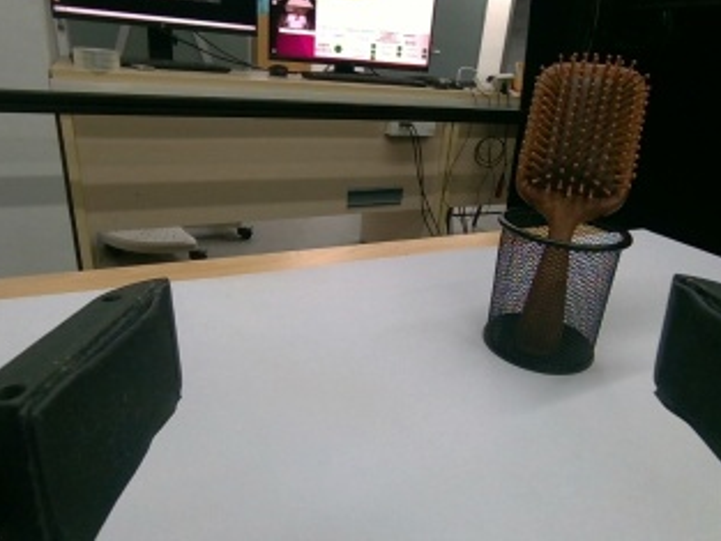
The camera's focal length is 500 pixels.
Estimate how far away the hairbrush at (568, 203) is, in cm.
34.9
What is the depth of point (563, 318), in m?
0.337
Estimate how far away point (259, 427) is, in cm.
27.9
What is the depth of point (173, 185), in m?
1.400
